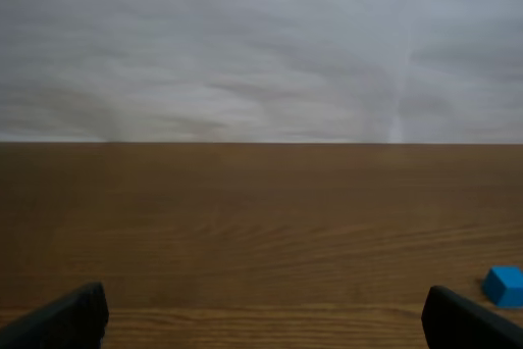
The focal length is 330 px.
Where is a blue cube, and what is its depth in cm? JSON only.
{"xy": [508, 286], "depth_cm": 29.9}
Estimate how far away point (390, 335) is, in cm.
28.5
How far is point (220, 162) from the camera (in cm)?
56.4
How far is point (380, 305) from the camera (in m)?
0.312
